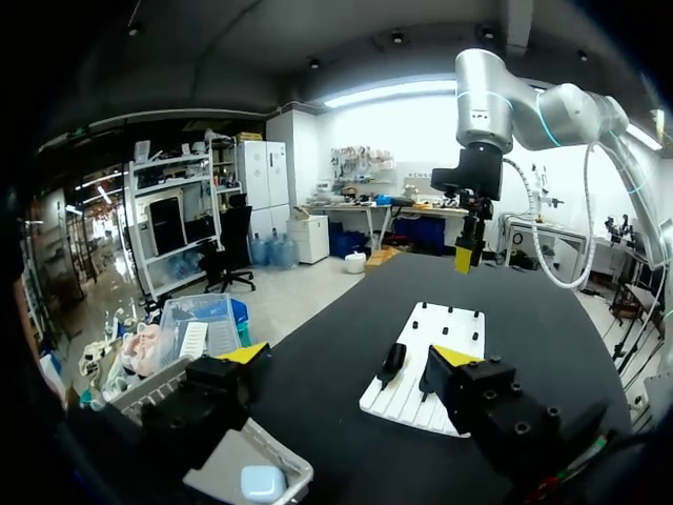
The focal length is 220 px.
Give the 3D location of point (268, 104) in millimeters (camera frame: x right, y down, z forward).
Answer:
(-1436, -2758, 2881)

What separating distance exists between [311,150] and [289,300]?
9.288 feet

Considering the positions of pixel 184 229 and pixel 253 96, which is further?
pixel 253 96

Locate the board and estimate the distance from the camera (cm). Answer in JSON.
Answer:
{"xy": [422, 352], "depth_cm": 33.4}

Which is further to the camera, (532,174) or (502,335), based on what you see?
(532,174)

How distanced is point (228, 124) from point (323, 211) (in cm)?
251.4

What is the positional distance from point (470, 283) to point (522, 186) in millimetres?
2740

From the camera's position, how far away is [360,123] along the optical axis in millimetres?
3146

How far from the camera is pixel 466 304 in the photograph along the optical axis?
1.556 ft

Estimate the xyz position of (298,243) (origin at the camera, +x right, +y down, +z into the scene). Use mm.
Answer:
(-726, -288, 2912)

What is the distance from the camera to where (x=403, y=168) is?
3.014 meters

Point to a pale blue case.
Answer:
[261, 483]

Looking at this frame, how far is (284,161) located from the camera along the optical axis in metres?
3.245

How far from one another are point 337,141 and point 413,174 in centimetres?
152.2

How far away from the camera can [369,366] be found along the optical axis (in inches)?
12.87

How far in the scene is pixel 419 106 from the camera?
8.483 feet

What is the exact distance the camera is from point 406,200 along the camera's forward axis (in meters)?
2.654

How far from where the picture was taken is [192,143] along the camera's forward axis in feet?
6.850

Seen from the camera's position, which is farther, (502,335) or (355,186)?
(355,186)
